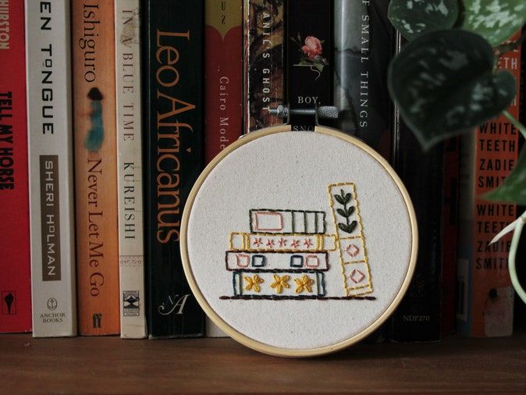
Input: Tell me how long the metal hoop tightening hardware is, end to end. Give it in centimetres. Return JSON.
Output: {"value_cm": 3.6}
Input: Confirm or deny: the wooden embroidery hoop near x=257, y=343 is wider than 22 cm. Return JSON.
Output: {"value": false}
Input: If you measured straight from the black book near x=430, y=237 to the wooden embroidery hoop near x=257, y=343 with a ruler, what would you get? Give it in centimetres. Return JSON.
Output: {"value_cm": 11.1}
